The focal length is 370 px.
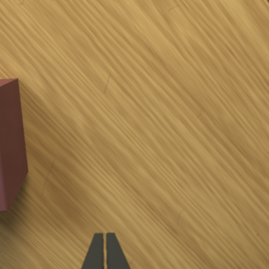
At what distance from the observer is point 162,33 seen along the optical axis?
21.0 centimetres

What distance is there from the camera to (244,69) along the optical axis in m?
0.220

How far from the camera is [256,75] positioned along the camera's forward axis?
22.2 centimetres

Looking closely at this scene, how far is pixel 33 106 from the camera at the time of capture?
0.696 ft

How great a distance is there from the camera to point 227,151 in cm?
23.1

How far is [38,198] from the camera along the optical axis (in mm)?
226

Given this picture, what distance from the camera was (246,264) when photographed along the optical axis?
9.94 inches

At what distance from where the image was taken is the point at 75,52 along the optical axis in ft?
0.681
